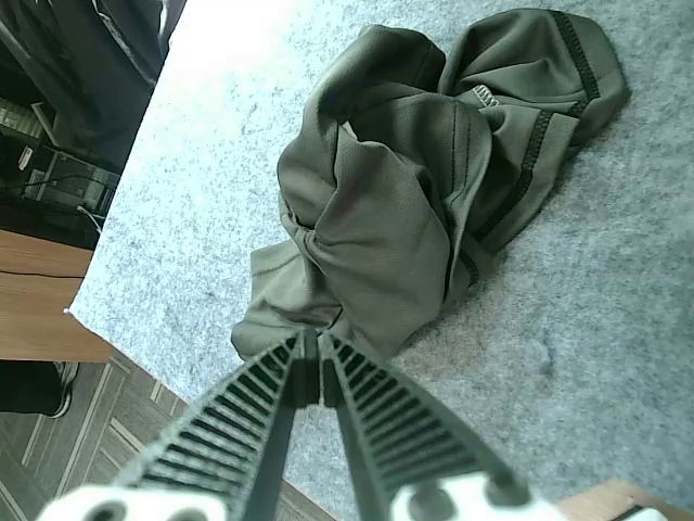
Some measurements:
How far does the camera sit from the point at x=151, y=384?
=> 136.3 centimetres
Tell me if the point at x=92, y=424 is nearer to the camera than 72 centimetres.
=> no
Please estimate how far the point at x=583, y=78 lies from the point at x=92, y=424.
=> 159.3 centimetres
